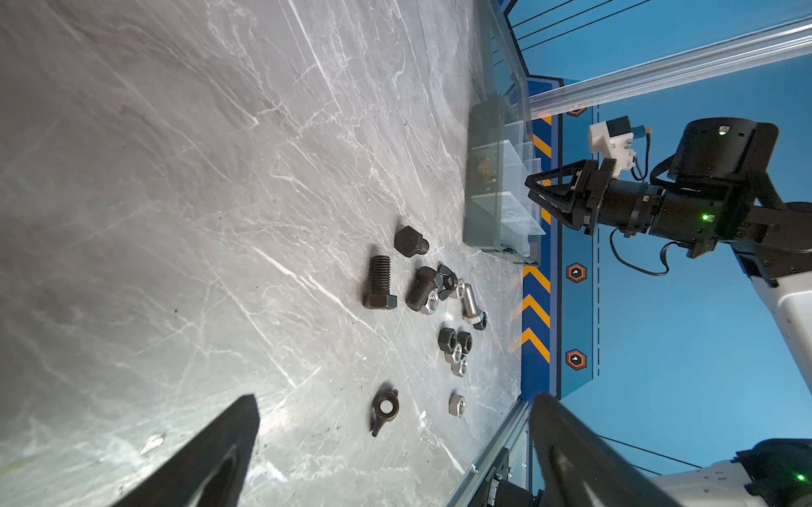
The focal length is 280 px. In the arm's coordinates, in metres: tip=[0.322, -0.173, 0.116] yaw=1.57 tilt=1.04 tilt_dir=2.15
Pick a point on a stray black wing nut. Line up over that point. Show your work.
Stray black wing nut: at (385, 405)
Going straight down, the gripper lands at: (244, 351)
Offset right in the image ≈ 0.125 m
Offset up in the image ≈ -0.077 m
Image right, in the arm's axes = (cos(yaw), sin(yaw)) = (cos(1.57), sin(1.57)) = (0.001, 1.000)
Image up, in the arm's axes = (-sin(yaw), cos(yaw)) = (-1.000, 0.001)
Move = offset right * image right + offset up * image up = 0.125 * (0.001, 1.000) + (-0.077) * (-1.000, 0.001) = (0.077, 0.125) m
Target = tip + move = (0.322, -0.173) + (0.077, 0.125) = (0.399, -0.048) m
Length of the move = sqrt(0.077^2 + 0.125^2) = 0.147 m
Lined up before moving (within 0.02 m)? 0.147 >= 0.02, so no
